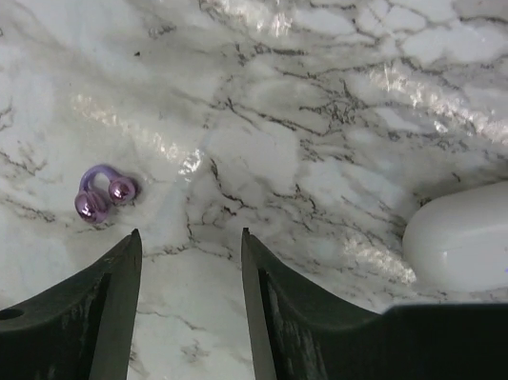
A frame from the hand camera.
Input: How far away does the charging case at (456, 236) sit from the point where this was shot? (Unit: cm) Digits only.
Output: 13.5
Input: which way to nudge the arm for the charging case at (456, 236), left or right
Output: right
